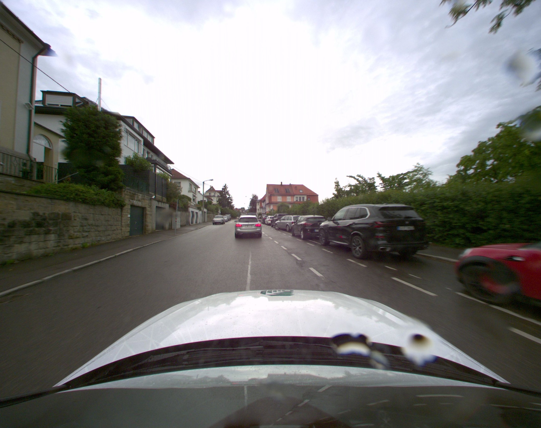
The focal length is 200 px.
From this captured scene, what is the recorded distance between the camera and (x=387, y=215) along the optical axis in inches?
230

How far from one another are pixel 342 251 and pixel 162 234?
1457cm

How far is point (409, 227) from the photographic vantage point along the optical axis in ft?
19.2

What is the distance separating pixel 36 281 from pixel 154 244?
6.23 meters

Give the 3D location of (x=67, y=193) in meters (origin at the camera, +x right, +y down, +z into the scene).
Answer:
(-9.04, -0.82, 8.84)

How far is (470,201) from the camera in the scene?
6.96 meters

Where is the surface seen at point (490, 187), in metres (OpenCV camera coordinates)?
(6.86, -0.79, 6.43)

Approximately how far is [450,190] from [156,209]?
817 inches

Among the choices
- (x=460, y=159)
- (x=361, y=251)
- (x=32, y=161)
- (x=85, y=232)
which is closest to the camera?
(x=361, y=251)

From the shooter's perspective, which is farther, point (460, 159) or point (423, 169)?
point (460, 159)

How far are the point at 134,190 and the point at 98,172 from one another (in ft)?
8.30

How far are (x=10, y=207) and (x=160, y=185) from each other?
13645mm

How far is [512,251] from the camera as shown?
2.95m

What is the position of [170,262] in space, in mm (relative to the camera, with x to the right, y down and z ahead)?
(-3446, 1618, 6733)

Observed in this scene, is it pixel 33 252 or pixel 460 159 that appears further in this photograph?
pixel 460 159

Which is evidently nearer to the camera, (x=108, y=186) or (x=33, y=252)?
(x=33, y=252)

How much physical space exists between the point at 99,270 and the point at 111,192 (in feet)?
25.5

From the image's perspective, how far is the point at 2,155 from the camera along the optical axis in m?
10.5

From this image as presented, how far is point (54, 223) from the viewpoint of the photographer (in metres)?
8.19

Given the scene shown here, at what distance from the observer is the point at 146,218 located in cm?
1614

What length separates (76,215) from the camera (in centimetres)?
928

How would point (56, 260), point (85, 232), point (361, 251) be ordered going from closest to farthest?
1. point (361, 251)
2. point (56, 260)
3. point (85, 232)

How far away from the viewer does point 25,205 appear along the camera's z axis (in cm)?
713
